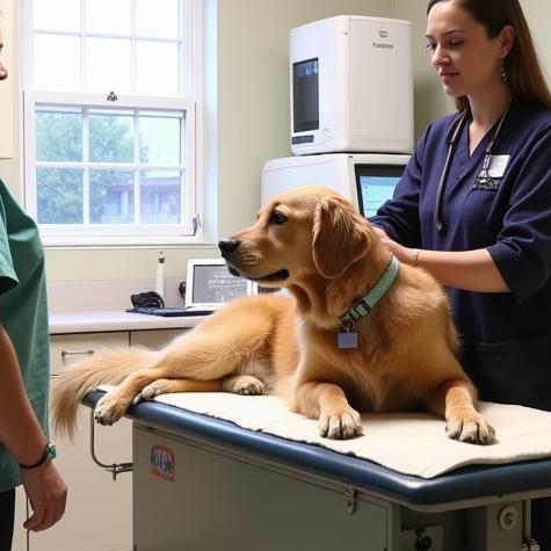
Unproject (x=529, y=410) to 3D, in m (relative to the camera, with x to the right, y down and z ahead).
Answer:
(0.47, 0.25, 2.23)

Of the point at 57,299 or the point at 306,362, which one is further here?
the point at 57,299

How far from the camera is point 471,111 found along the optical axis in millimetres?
2444

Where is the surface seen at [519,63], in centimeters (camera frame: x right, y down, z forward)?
(47, -41, 234)

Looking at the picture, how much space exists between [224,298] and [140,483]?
5.39 feet

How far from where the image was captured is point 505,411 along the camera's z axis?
2228 mm

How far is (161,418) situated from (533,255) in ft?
2.71

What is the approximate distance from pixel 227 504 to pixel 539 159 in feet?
3.19

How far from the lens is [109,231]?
15.5ft

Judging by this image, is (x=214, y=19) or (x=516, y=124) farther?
(x=214, y=19)

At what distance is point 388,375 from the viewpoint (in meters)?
2.20

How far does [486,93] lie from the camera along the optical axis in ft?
7.75

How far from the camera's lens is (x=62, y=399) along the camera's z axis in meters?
2.83

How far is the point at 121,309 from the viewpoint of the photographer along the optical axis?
458cm

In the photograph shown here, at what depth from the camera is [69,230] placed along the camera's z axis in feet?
15.2

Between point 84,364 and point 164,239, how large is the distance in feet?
6.38

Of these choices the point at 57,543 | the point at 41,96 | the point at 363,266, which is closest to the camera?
the point at 363,266

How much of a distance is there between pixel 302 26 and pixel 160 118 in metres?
0.69

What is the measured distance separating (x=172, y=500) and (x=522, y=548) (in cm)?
102

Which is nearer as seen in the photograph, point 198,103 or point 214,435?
point 214,435

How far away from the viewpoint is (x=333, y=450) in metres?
1.94

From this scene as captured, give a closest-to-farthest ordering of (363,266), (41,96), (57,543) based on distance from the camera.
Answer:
(363,266) < (57,543) < (41,96)

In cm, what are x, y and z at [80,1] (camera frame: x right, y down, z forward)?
(-75, -105, 466)
